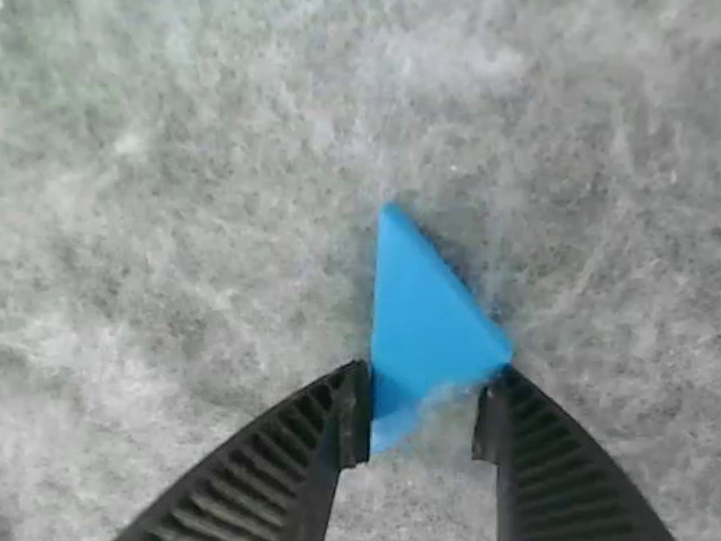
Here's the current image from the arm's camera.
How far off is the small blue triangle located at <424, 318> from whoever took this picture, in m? 0.110 meters
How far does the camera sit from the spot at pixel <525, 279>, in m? 0.117 meters
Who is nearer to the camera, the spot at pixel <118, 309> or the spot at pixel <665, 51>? the spot at pixel <665, 51>
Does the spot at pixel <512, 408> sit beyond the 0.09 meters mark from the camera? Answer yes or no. yes
